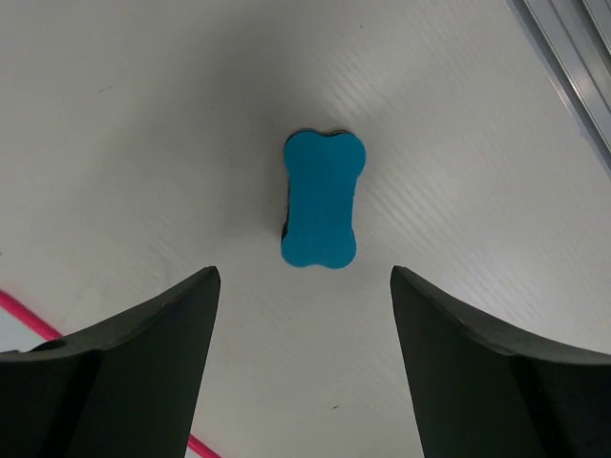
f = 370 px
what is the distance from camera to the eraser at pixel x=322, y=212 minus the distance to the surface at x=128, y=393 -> 11.5cm
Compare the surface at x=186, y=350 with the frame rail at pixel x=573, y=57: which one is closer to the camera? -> the surface at x=186, y=350
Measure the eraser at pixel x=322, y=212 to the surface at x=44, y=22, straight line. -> 15.6cm
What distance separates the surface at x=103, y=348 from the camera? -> 7.1cm
